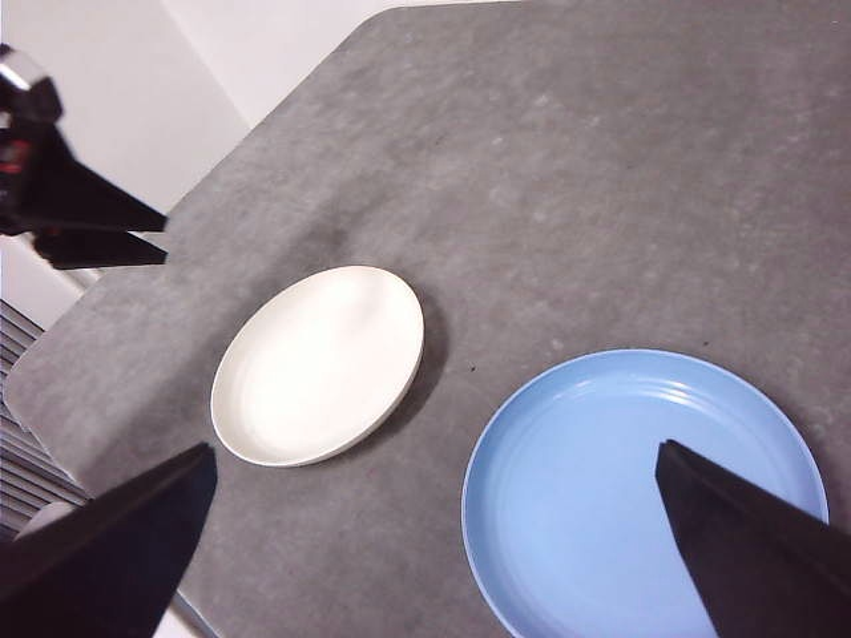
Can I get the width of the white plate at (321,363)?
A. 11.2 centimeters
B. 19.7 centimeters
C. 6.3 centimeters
B. 19.7 centimeters
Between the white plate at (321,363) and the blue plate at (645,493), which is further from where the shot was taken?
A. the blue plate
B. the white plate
B. the white plate
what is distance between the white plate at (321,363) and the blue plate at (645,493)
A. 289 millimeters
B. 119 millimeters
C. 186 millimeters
A. 289 millimeters
